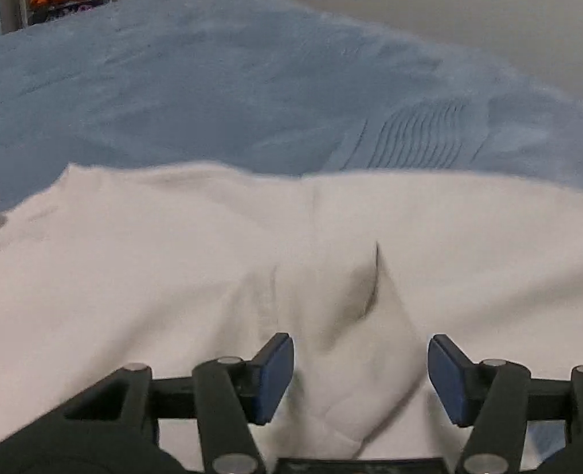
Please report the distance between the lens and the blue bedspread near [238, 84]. Approximately 35.7 cm.
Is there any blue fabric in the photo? Yes, there is blue fabric in the photo.
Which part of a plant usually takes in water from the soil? The roots
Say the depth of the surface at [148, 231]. Approximately 21.3 cm.
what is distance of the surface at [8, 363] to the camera Approximately 14.8 cm.
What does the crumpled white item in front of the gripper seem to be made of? It seems to be made of soft cloth.
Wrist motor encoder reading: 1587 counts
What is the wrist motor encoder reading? 1587 counts
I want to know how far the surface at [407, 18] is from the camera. Approximately 146.1 cm.
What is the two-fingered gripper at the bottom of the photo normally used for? Grasping and holding objects
